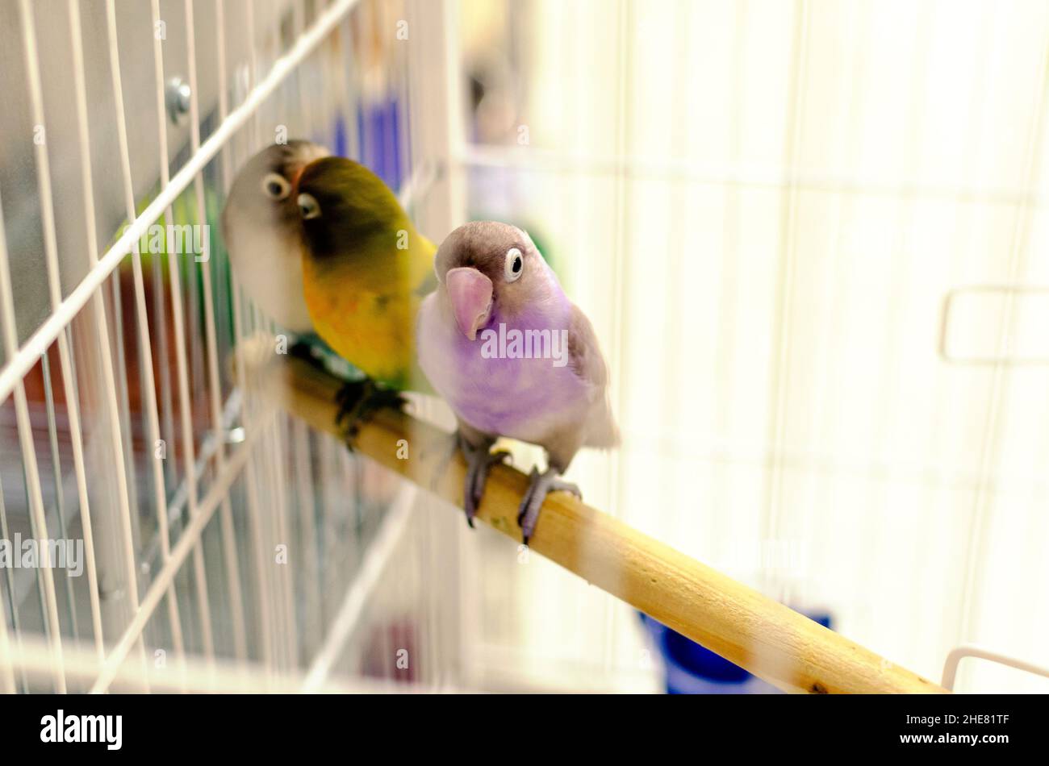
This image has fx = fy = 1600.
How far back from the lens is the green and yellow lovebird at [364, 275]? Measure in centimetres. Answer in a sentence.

The image puts the green and yellow lovebird at [364, 275] at a depth of 59.5cm.

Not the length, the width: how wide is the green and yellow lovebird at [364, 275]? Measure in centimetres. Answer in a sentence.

The green and yellow lovebird at [364, 275] is approximately 4.9cm in width.

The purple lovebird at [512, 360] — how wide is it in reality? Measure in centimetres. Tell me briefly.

The estimated width of the purple lovebird at [512, 360] is 5.9cm.

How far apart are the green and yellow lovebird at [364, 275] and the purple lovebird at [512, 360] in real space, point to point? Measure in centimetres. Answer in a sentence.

The Euclidean distance from the green and yellow lovebird at [364, 275] to the purple lovebird at [512, 360] measures 7.9cm.

